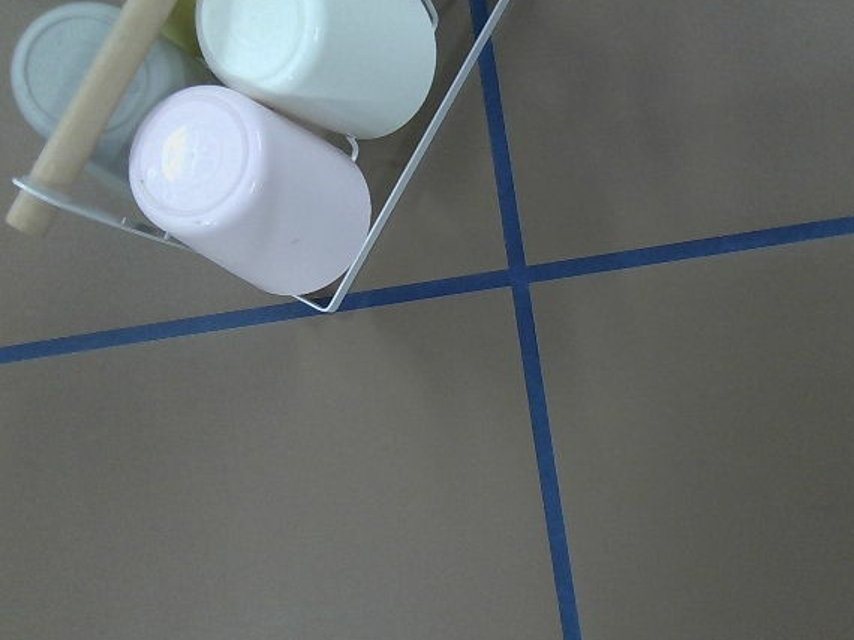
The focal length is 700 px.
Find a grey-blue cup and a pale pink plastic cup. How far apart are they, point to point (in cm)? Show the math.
Grey-blue cup: at (62, 56), depth: about 26.3 cm
Pale pink plastic cup: at (246, 189), depth: about 25.0 cm
Difference in the image plane: about 9.2 cm
Depth difference = 26.3 - 25.0 = 1.3 cm
Distance = sqrt(difference in the image plane^2 + depth difference^2) = sqrt(9.2^2 + 1.3^2) = 9.3 cm
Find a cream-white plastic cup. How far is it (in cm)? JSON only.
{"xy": [316, 39], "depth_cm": 25.6}
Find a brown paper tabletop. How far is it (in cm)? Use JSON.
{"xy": [749, 460], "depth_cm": 39.1}
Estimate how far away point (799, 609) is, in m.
0.386
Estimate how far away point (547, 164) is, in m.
0.406
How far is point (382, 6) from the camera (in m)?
0.286
